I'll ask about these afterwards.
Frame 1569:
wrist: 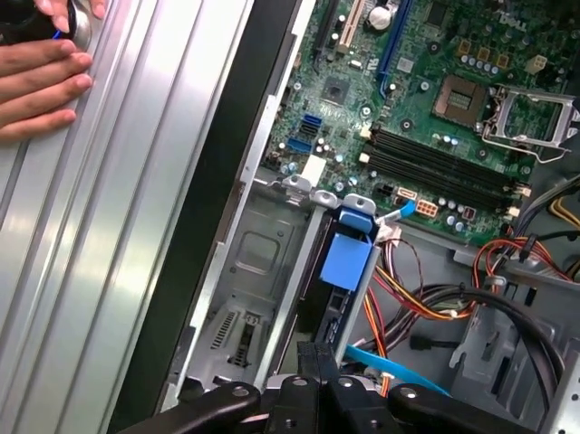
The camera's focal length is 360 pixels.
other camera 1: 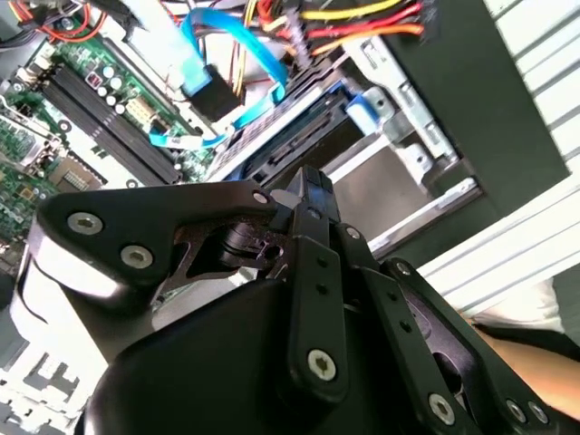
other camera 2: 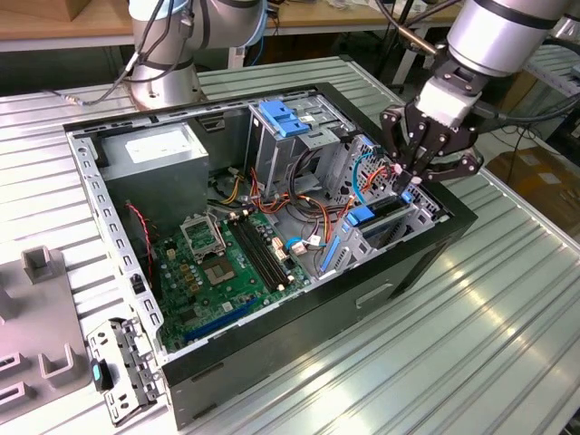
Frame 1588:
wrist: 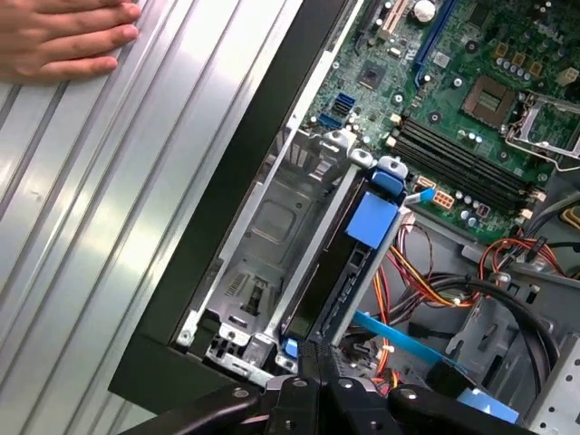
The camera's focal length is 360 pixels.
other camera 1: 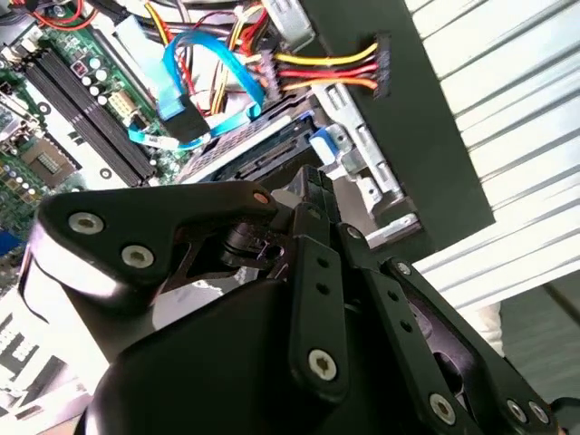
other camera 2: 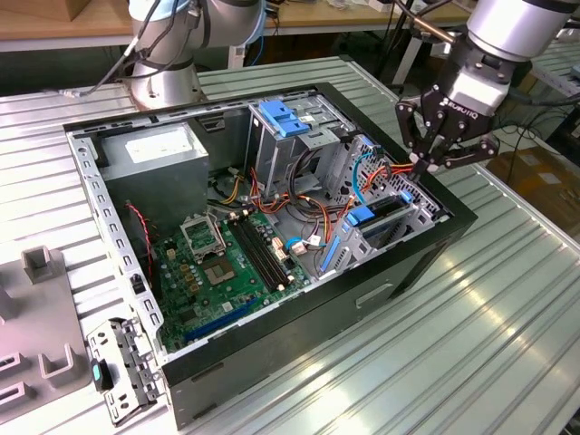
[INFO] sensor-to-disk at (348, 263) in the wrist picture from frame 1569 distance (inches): 7
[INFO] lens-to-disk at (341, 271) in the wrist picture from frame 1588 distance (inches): 8
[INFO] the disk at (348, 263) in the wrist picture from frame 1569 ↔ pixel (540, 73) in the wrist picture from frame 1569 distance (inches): 11
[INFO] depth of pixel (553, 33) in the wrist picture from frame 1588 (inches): 13
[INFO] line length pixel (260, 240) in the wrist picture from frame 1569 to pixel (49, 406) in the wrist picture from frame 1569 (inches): 10
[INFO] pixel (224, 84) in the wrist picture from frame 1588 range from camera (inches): 14
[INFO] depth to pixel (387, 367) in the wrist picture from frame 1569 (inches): 9
